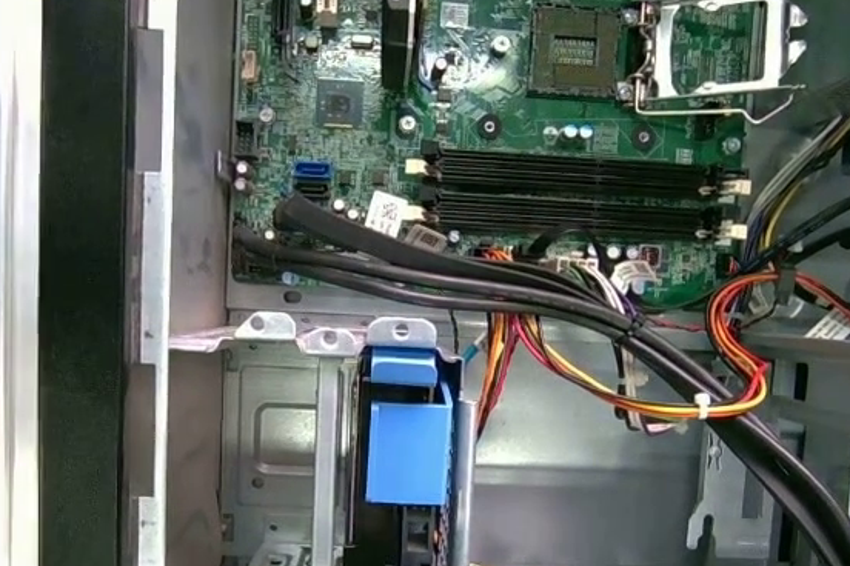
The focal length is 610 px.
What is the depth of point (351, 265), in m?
0.22
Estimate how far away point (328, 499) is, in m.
0.16
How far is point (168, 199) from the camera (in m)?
0.14
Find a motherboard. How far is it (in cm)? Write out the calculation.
Location: (445, 111)
Edges: (234, 119), (743, 142)
Span in pixels = sqrt((743 - 234)^2 + (142 - 119)^2) = 510 px
Physical span ≈ 24.2 cm
Depth = focal length * physical span / span in pixels = 610 * 24.2 / 510 = 28.9 cm
